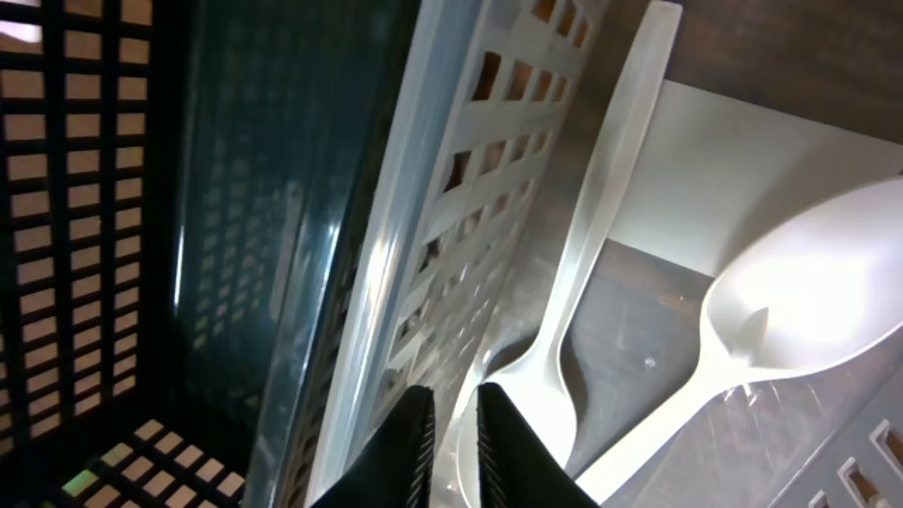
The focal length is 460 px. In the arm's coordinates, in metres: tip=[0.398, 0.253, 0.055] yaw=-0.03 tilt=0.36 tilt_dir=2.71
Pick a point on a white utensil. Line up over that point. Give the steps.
White utensil: at (531, 380)
Spot straight below the gripper: (509, 307)
Offset right in the image ~ 0.009 m
Offset up in the image ~ -0.026 m
Image right, in the arm's axes = (cos(yaw), sin(yaw)) = (cos(-0.03), sin(-0.03)) = (1.000, -0.030)
Image up, in the arm's axes = (-sin(yaw), cos(yaw)) = (0.030, 1.000)
Move = offset right * image right + offset up * image up = 0.009 * (1.000, -0.030) + (-0.026) * (0.030, 1.000) = (0.008, -0.026) m
Goal = tip + move = (0.398, 0.253) + (0.008, -0.026) = (0.406, 0.227) m
Distance to move = sqrt(0.008**2 + (-0.026)**2) = 0.027 m
Already lined up (within 0.02 m)? 0.027 >= 0.02, so no
